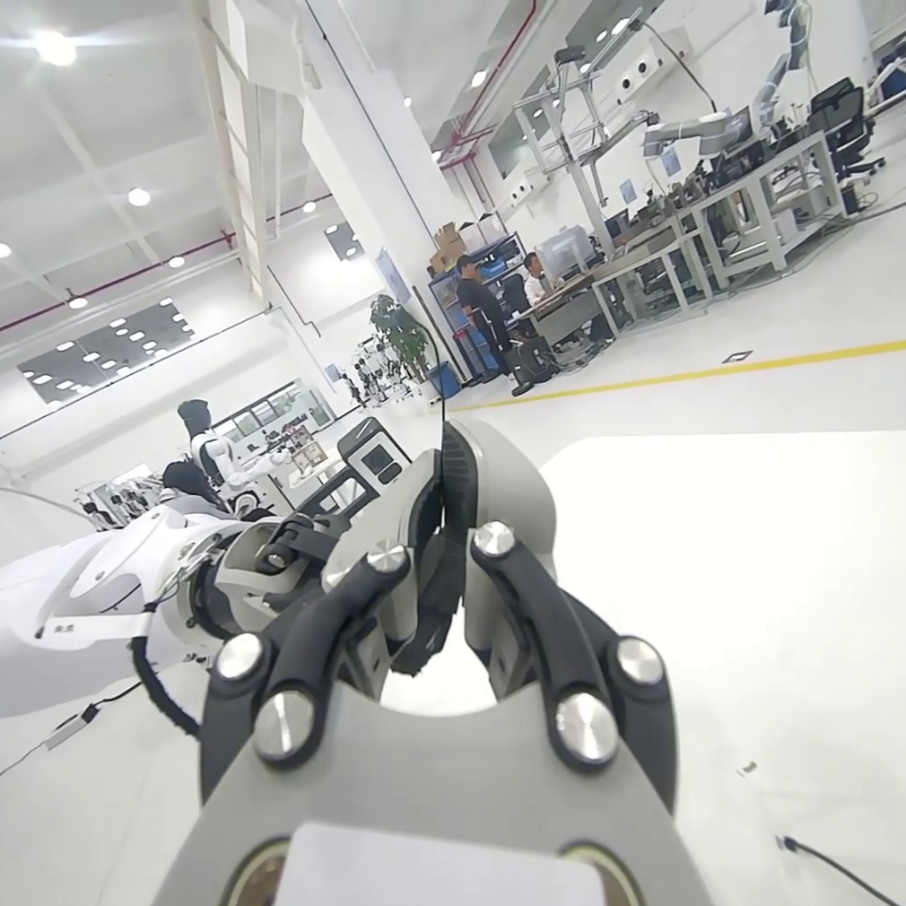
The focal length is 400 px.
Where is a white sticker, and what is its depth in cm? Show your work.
Location: (349, 886)
Edges: (280, 884), (601, 884)
Apparent size = 601 - 280 = 321 px
Physical size ≈ 3.5 cm
Distance from the camera = focal length * physical size / apparent size = 400 * 3.5 / 321 = 4.4 cm
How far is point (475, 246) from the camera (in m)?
4.46
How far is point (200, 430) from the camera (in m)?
2.80
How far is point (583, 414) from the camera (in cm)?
287.8
